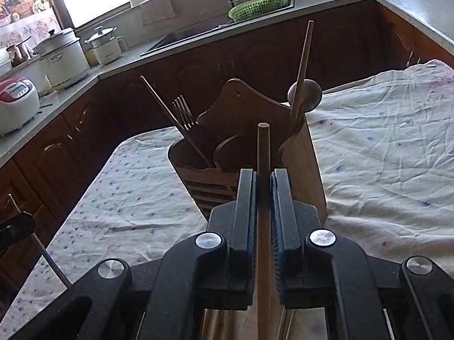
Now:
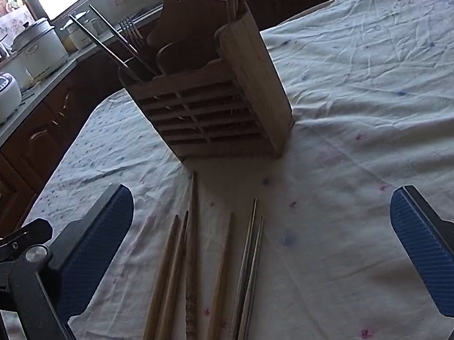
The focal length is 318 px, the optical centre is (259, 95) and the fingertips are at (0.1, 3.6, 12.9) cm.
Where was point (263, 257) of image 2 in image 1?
[294, 339]
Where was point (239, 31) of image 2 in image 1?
[297, 145]
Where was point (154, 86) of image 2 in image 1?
[205, 174]
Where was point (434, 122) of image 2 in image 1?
[450, 240]
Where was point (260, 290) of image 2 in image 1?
out of view
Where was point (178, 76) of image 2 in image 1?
[233, 175]
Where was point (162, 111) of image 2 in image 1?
[207, 195]
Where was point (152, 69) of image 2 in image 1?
[205, 157]
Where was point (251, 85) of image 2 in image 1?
[301, 194]
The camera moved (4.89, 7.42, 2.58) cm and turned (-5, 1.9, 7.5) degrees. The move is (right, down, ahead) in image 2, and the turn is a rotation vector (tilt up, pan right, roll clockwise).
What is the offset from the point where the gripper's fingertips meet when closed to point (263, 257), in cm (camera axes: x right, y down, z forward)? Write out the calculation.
In image 1: (294, 339)
Lens distortion: too large to triangulate
Depth ≈ 22.3 cm
Right of the camera ≈ 0.3 cm
Down from the camera ≈ 12.5 cm
Offset = (right, down, depth) - fingertips = (0.3, 12.5, 22.3) - (0.1, 3.6, 12.9) = (0.2, 8.9, 9.4) cm
Is that point where the fingertips would close? no
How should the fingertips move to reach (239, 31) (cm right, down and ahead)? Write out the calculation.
In image 1: (297, 145)
Lens distortion: small
Without the rotation = (297, 145) rotated by (5, -1.9, -7.5) degrees = (290, 112)
Parallax in y = 112 - 31 = 81 px
Pixels from centre = 112 - 95 = 17 px
Depth = (focal length × move down - pixels from centre × move ahead) / parallax = (318 × 7.42 - 17 × 2.58) / 81 = (2359.56 - 43.86) / 81 = 2315.7 / 81 = 28.6 cm
Right of the camera = (x - centre x) × depth / focal length = (239 - 259) × 28.6 / 318 = -1.8 cm
Down from the camera = (y - centre y) × depth / focal length = (31 - 95) × 28.6 / 318 = -5.8 cm
Offset = (right, down, depth) - fingertips = (-1.8, -5.8, 28.6) - (0.1, 3.6, 12.9) = (-1.9, -9.4, 15.7) cm
Is that point where the fingertips would close? no
